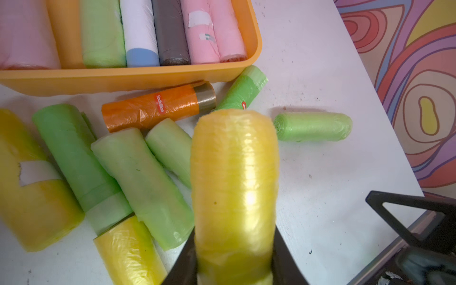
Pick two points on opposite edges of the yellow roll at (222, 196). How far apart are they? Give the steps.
Actual size ≈ 3.5 cm
Edge pixels: (192, 196), (277, 196)
Size in pixels = 277 - 192 = 85 px
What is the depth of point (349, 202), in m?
0.322
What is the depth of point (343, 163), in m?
0.341
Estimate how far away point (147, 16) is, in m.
0.235
